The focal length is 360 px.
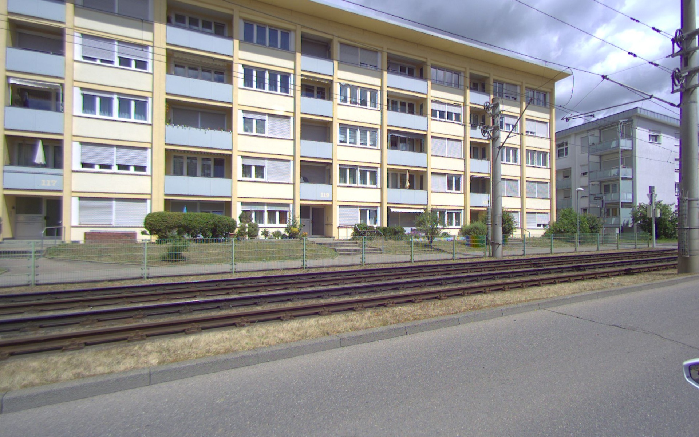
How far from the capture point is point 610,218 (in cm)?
4019

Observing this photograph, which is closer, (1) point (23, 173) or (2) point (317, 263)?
(2) point (317, 263)

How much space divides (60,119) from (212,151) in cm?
692

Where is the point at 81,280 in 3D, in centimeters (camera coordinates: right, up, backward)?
(-733, -154, -972)

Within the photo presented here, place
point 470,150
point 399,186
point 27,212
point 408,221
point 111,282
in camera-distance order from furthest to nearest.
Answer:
point 470,150, point 408,221, point 399,186, point 27,212, point 111,282

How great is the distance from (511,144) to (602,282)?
24552 millimetres

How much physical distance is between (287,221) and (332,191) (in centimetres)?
401

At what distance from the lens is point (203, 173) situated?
21.3 meters

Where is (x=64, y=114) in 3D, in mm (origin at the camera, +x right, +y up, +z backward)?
(-13915, 4954, -17354)

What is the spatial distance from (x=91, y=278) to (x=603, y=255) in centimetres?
2117

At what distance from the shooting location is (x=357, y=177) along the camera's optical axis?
2444 centimetres

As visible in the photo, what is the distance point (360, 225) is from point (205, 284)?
12479mm

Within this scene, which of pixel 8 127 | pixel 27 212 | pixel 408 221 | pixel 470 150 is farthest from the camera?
pixel 470 150

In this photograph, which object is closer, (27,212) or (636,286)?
(636,286)

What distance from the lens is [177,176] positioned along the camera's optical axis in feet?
63.8

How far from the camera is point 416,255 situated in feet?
55.2

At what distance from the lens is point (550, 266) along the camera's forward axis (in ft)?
43.4

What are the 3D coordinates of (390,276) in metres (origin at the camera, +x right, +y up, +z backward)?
(1.19, -1.67, -11.31)

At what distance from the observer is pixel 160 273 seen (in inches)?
422

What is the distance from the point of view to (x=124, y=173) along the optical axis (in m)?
18.6

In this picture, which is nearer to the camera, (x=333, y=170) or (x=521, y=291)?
(x=521, y=291)

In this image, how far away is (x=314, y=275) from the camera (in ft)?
37.7

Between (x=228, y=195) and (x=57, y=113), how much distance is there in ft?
28.3
